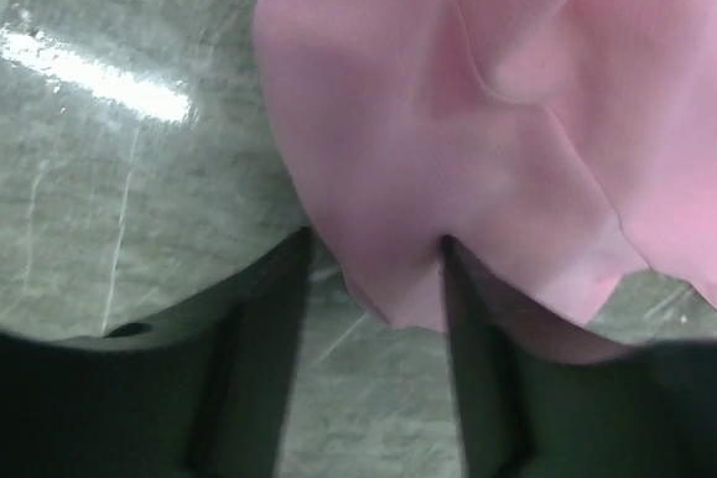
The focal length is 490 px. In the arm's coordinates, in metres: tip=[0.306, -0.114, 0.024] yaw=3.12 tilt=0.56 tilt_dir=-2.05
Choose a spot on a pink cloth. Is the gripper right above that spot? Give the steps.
Pink cloth: pixel (535, 73)
Where the gripper would land: (375, 245)
Gap right in the image ≈ 0.046 m
Gap up in the image ≈ 0.051 m
Image right, in the arm's axes = (cos(yaw), sin(yaw)) = (cos(3.12), sin(3.12)) = (-1.000, 0.022)
Image up, in the arm's axes = (-sin(yaw), cos(yaw)) = (-0.022, -1.000)
Move = gap right × image right + gap up × image up = 0.046 × (-1.000, 0.022) + 0.051 × (-0.022, -1.000) = (-0.047, -0.050) m
Goal = tip + move = (0.306, -0.114) + (-0.047, -0.050) = (0.259, -0.164) m
Distance to move = √((-0.047)² + (-0.050)²) = 0.069 m
Lined up (within 0.02 m)? 0.069 ≥ 0.02, so no
